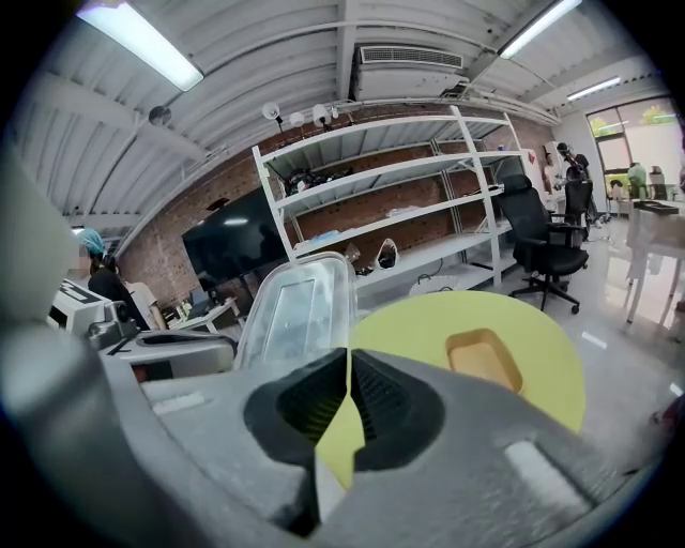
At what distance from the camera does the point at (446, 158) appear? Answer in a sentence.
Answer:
It's about 1.18 m away.
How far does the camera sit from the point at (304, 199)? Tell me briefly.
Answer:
Somewhere near 1.28 m.
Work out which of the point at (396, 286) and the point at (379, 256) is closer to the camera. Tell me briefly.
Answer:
the point at (379, 256)
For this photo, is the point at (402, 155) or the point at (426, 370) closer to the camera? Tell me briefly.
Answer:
The point at (426, 370).
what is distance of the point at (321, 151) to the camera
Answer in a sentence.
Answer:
I'd say 1.33 m.
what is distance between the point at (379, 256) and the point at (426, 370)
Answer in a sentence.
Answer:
It comes to 1.47 m.
